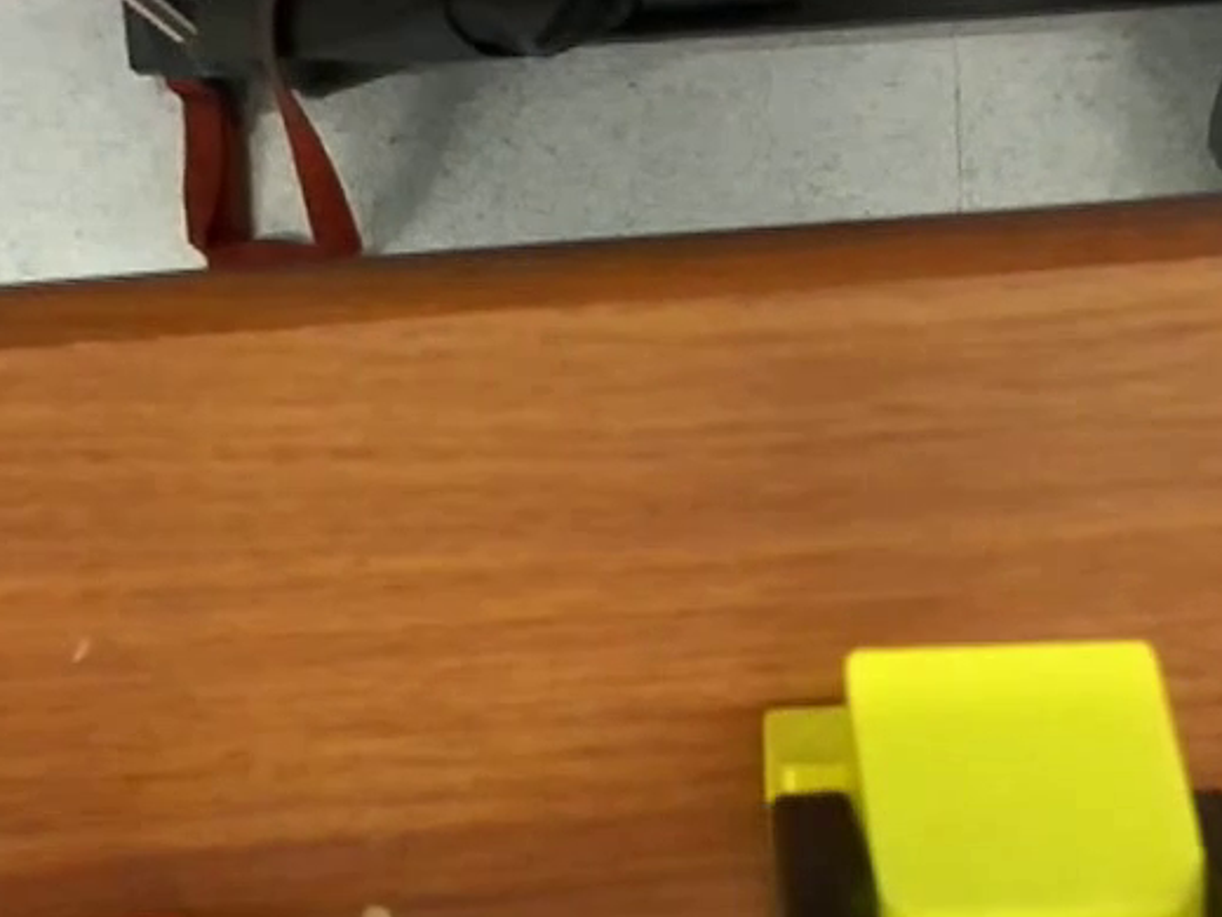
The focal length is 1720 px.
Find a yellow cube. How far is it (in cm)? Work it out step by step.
Pixel: (1025, 805)
Edges: (870, 852), (1196, 842)
Apparent size = sqrt((1196 - 870)^2 + (852 - 842)^2) = 326 px
Real size: about 3.0 cm
Distance = focal length * real size / apparent size = 1720 * 3.0 / 326 = 15.8 cm
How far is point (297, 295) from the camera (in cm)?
20.2
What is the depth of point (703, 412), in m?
0.204
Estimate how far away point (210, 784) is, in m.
0.211
